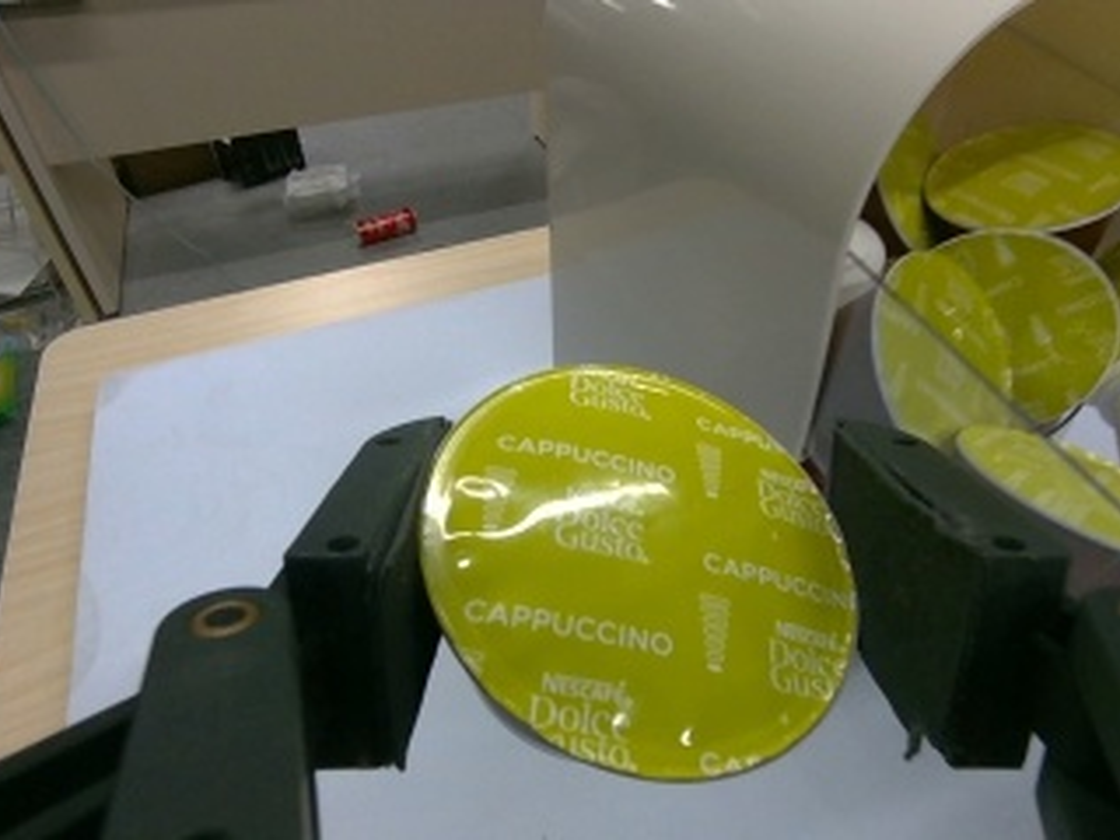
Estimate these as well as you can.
width check, the yellow coffee capsule at [635, 568] vs 6 cm: is it wider
(yes/no)

no

